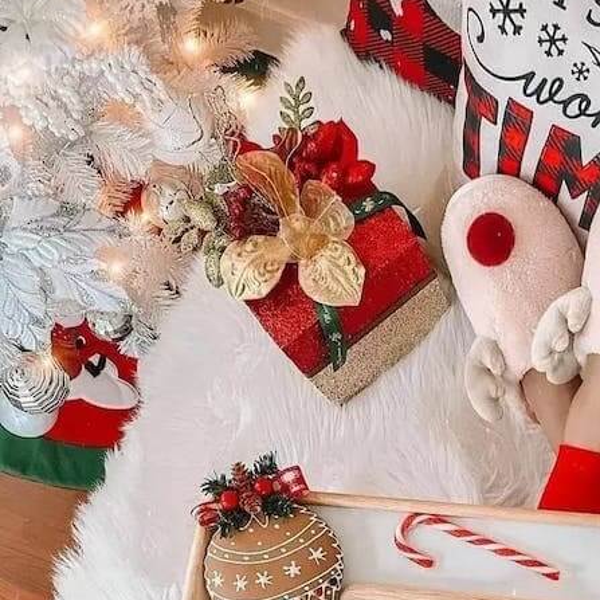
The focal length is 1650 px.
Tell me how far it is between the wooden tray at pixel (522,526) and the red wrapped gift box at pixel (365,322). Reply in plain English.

It comes to 24.4cm.

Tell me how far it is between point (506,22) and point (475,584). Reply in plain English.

It comes to 39.5cm.

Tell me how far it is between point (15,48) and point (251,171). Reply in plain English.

It comes to 18.8cm.

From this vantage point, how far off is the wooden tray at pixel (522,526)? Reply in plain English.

118.4cm.

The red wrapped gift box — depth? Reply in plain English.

The camera is 131.6cm from the red wrapped gift box.

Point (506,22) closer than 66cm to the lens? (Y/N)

N.

